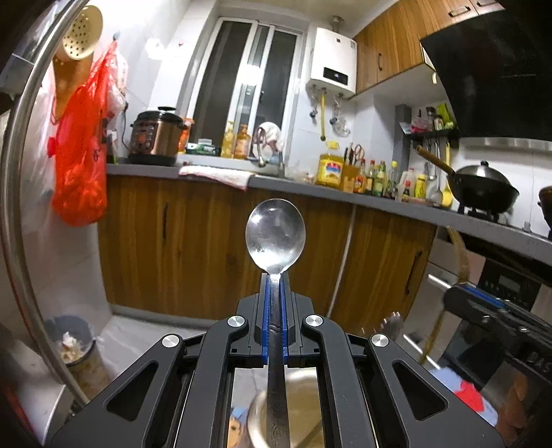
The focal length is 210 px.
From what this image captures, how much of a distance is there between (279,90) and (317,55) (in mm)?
437

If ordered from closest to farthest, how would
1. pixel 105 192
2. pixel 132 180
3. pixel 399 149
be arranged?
pixel 105 192 < pixel 132 180 < pixel 399 149

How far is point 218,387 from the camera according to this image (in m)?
0.047

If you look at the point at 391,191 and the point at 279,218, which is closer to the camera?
the point at 279,218

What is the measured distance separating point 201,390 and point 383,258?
2.654ft

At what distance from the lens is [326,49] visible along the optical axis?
43.21 inches

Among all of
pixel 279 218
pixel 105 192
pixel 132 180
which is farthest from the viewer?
pixel 132 180

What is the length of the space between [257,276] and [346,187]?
2.679 feet

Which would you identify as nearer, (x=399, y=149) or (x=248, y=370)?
(x=248, y=370)

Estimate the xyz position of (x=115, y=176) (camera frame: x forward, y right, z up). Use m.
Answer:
(0.693, -0.684, 0.217)

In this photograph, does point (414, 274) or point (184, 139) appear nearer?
point (414, 274)

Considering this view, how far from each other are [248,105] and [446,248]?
1.521m

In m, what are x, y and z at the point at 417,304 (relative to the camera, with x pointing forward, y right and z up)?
(0.530, 0.441, -0.241)

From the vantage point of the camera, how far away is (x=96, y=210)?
52.4 centimetres

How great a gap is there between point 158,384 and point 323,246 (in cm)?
96.4

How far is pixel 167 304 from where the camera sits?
88.1 centimetres

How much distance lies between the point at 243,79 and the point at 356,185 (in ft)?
3.803

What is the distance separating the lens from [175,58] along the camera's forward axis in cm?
94.1

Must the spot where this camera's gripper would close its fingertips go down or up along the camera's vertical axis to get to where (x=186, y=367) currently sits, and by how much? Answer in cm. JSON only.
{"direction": "down", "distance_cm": 1.7}

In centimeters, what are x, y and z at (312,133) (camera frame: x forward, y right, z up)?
(137.9, 24.8, 66.2)

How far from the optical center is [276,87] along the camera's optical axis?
55.86 inches

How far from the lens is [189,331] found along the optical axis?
929 mm

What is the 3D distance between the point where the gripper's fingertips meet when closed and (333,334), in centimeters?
6.5

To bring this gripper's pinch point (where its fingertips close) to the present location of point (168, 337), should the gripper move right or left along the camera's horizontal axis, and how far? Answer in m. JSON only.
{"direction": "left", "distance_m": 0.041}

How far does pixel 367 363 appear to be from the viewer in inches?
2.35

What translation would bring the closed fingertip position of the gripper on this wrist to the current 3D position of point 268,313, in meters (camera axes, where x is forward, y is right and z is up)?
(-0.044, -0.003, -0.002)

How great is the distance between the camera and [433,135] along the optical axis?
0.907m
